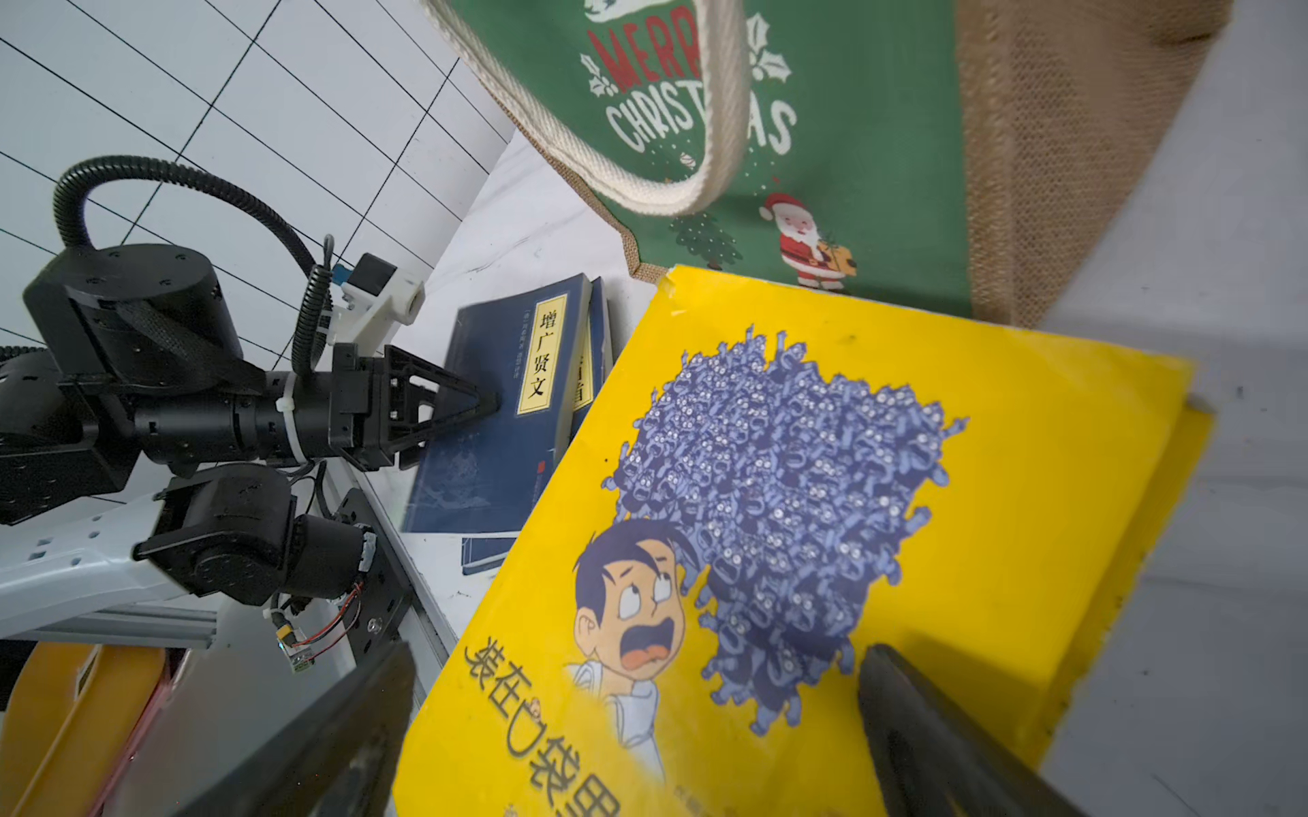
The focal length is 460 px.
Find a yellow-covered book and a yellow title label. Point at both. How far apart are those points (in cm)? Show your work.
Yellow-covered book: pixel (838, 474), depth ≈ 11.9 cm
Yellow title label: pixel (547, 325), depth ≈ 34.0 cm
Offset in the image plane ≈ 13.9 cm
Depth offset = 34.0 - 11.9 = 22.1 cm
Distance = √(offset in the image plane² + depth offset²) = √(13.9² + 22.1²) = 26.1 cm
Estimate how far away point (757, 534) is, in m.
0.12
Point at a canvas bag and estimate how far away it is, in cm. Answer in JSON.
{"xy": [910, 154], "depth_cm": 14.0}
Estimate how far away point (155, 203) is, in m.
0.49
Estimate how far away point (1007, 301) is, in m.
0.17
